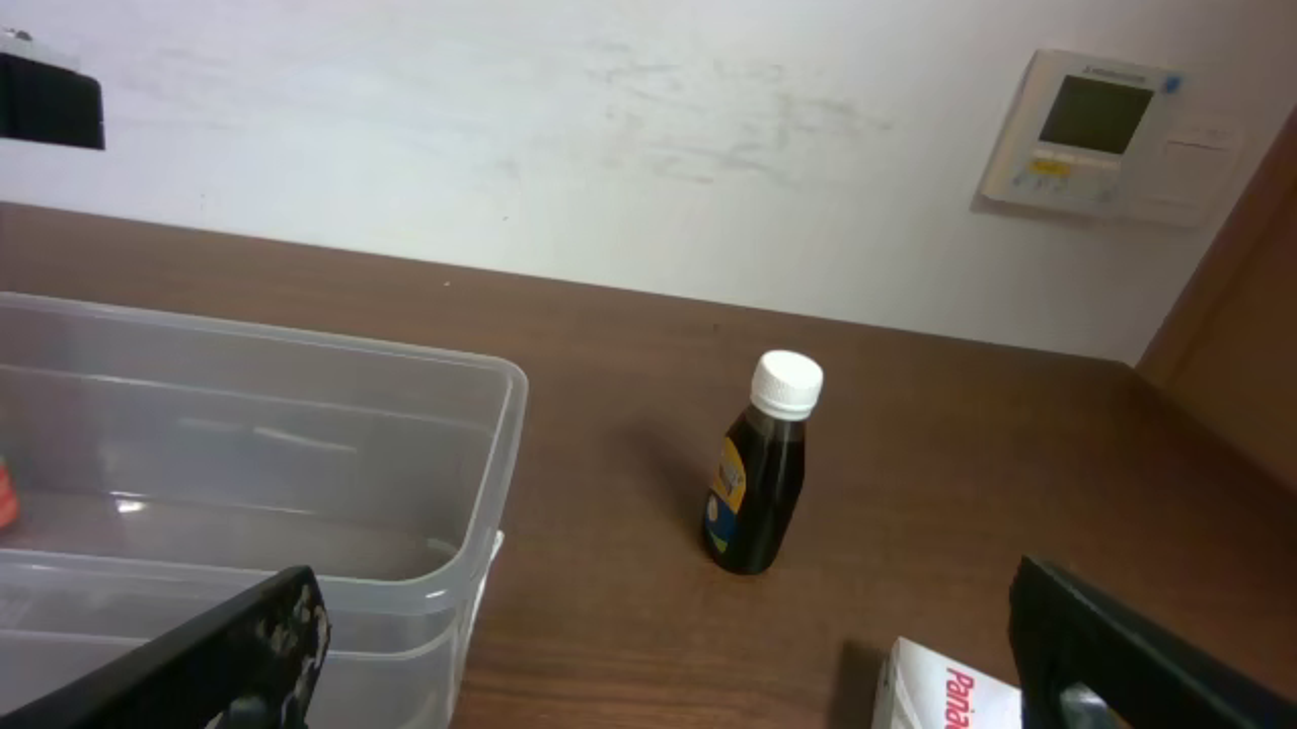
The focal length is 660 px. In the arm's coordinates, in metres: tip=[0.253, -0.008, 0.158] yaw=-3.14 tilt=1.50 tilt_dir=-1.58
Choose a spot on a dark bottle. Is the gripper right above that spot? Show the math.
Dark bottle: pixel (754, 495)
Going straight down, the gripper lands: below the image
Offset right in the image: about 0.071 m
Offset up in the image: about 0.178 m
Image right, in the arm's axes = (cos(yaw), sin(yaw)) = (cos(-3.14), sin(-3.14)) = (-1.000, -0.002)
Image up, in the arm's axes = (-sin(yaw), cos(yaw)) = (0.002, -1.000)
Move = offset right * image right + offset up * image up = 0.071 * (-1.000, -0.002) + 0.178 * (0.002, -1.000) = (-0.071, -0.178) m
New position = tip + move = (0.253, -0.008) + (-0.071, -0.178) = (0.182, -0.186) m
Distance to move = sqrt((-0.071)^2 + (-0.178)^2) = 0.192 m
Lined up (within 0.02 m)? 0.192 >= 0.02, so no
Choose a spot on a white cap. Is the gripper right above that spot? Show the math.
White cap: pixel (791, 375)
Going straight down, the gripper lands: below the image
Offset right in the image: about 0.075 m
Offset up in the image: about 0.189 m
Image right, in the arm's axes = (cos(yaw), sin(yaw)) = (cos(-3.14), sin(-3.14)) = (-1.000, -0.002)
Image up, in the arm's axes = (-sin(yaw), cos(yaw)) = (0.002, -1.000)
Move = offset right * image right + offset up * image up = 0.075 * (-1.000, -0.002) + 0.189 * (0.002, -1.000) = (-0.075, -0.189) m
New position = tip + move = (0.253, -0.008) + (-0.075, -0.189) = (0.178, -0.197) m
Distance to move = sqrt((-0.075)^2 + (-0.189)^2) = 0.203 m
Lined up (within 0.02 m)? 0.203 >= 0.02, so no
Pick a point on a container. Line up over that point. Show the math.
Container: pixel (227, 448)
Going straight down, the gripper lands: below the image
Offset right in the image: about -0.172 m
Offset up in the image: about 0.171 m
Image right, in the arm's axes = (cos(yaw), sin(yaw)) = (cos(-3.14), sin(-3.14)) = (-1.000, -0.002)
Image up, in the arm's axes = (-sin(yaw), cos(yaw)) = (0.002, -1.000)
Move = offset right * image right + offset up * image up = -0.172 * (-1.000, -0.002) + 0.171 * (0.002, -1.000) = (0.172, -0.171) m
New position = tip + move = (0.253, -0.008) + (0.172, -0.171) = (0.425, -0.179) m
Distance to move = sqrt(0.172^2 + (-0.171)^2) = 0.243 m
Lined up already (within 0.02 m)? 0.243 >= 0.02, so no
